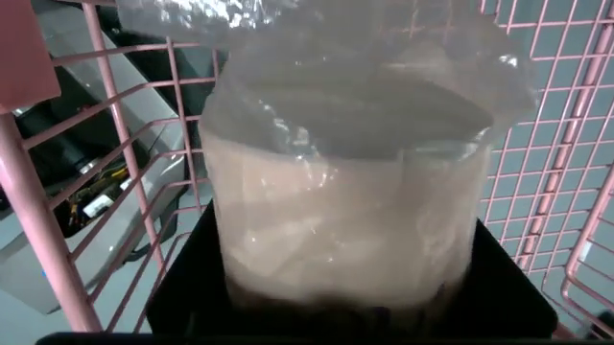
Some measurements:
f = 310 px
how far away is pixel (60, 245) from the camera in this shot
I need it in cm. It's 10.4 cm away.
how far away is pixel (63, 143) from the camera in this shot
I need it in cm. It's 60.3 cm away.
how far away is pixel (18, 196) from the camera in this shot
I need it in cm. It's 9.1 cm away.
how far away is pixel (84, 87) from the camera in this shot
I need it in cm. It's 55.1 cm away.
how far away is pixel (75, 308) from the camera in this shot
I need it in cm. It's 11.4 cm away.
